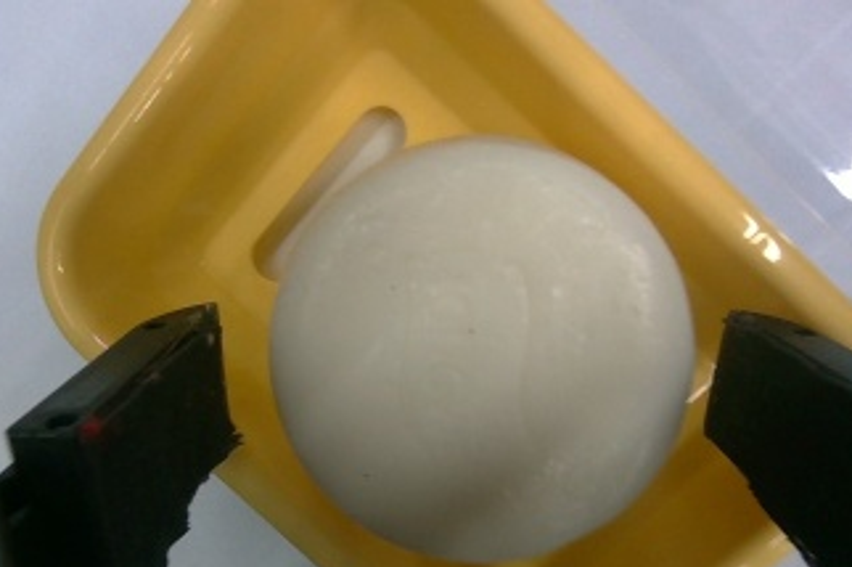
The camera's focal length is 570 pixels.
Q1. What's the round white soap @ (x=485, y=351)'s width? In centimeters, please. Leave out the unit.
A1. 6.3

